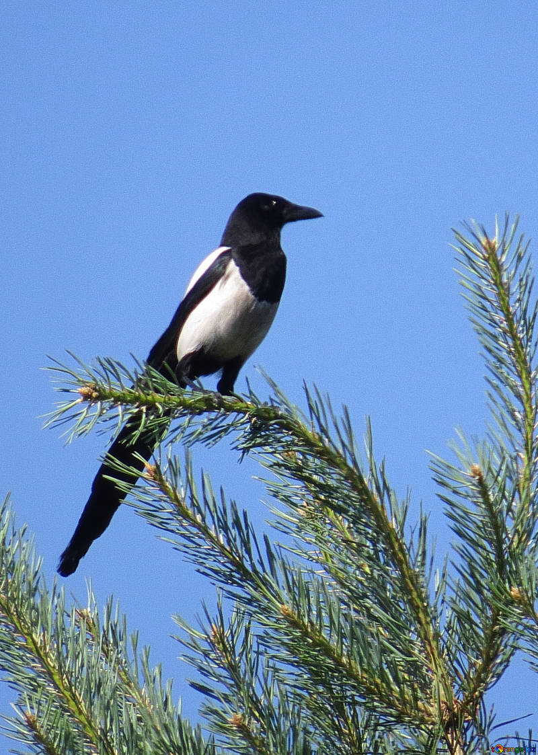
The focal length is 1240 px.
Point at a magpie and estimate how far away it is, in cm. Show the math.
Pixel: (203, 338)
Opposite edges: (61, 574), (288, 202)
Apparent size = √((288 - 61)² + (574 - 202)²) = 436 px
True size ≈ 41.5 cm
Depth = focal length · true size / apparent size = 1240 · 41.5 / 436 = 118.0 cm
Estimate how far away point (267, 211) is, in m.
1.31
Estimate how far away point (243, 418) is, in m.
0.75
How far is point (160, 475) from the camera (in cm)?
70.6
